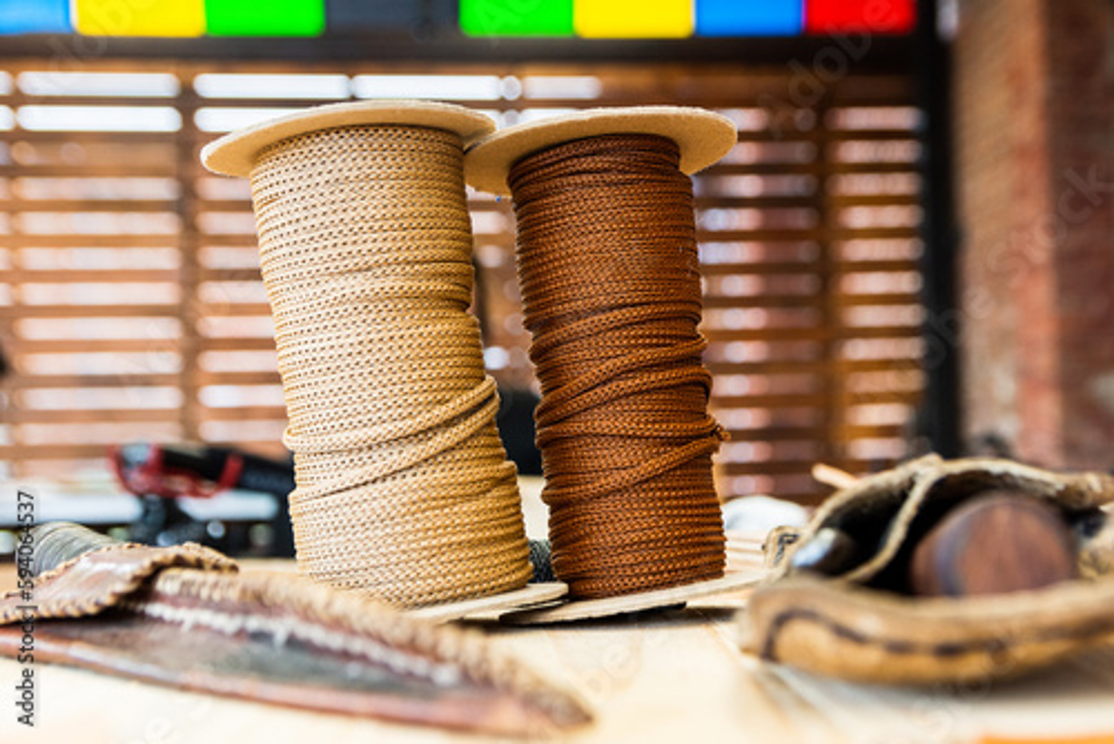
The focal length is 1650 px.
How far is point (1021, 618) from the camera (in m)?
0.445
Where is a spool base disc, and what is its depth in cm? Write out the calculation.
Position in the image: (631, 602)
Endpoints: (502, 622), (760, 580)
Span in pixels = √((760 − 502)² + (622 − 580)²) = 261 px
True span ≈ 9.8 cm
Distance from the camera = focal length × true span / span in pixels = 1650 × 9.8 / 261 = 62.0 cm
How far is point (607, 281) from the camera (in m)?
0.645
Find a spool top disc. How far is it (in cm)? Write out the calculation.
Position in the image: (339, 116)
Endpoints: (201, 152), (486, 116)
Span in pixels = √((486 − 201)² + (152 − 116)²) = 287 px
True span ≈ 10.8 cm
Distance from the camera = focal length × true span / span in pixels = 1650 × 10.8 / 287 = 62.1 cm
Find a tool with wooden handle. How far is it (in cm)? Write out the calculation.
Position in the image: (994, 549)
Endpoints: (910, 564), (1070, 533)
Span in pixels = √((1070 − 910)² + (564 − 533)²) = 163 px
True span ≈ 4.6 cm
Distance from the camera = focal length × true span / span in pixels = 1650 × 4.6 / 163 = 46.6 cm
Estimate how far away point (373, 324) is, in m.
0.609
